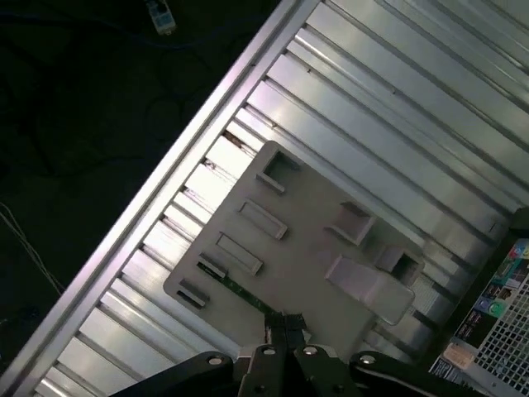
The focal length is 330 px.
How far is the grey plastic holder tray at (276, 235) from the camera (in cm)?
37.1
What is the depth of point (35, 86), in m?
1.172
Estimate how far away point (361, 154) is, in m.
0.379
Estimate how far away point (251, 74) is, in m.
0.378
